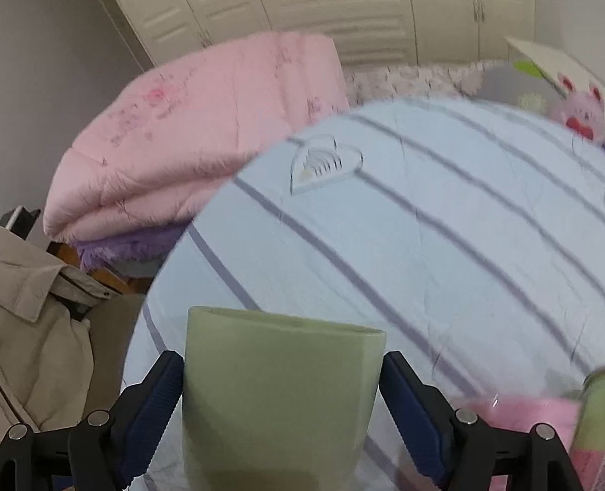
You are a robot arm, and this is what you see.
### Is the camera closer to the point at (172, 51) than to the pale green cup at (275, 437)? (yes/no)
No.

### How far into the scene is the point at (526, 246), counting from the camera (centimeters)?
17 cm.

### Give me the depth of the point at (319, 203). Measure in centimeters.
23 cm.

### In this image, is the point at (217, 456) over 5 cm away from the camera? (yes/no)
Yes.

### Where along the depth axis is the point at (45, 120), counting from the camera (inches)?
64 in.

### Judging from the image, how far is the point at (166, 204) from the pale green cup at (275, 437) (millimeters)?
737 mm.

